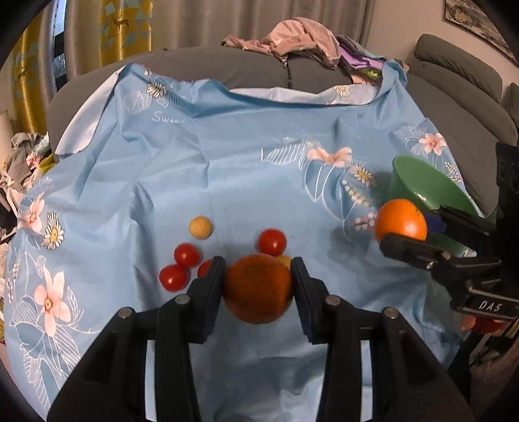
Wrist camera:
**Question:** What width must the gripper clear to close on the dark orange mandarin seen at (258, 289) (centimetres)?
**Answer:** 3.6 centimetres

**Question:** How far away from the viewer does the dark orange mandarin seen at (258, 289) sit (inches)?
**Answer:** 3.7 inches

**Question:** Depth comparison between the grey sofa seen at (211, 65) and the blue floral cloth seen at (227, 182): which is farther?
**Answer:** The grey sofa

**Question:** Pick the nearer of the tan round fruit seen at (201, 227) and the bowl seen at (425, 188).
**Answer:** The tan round fruit

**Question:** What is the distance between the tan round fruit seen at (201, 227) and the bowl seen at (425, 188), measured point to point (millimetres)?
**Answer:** 412 millimetres

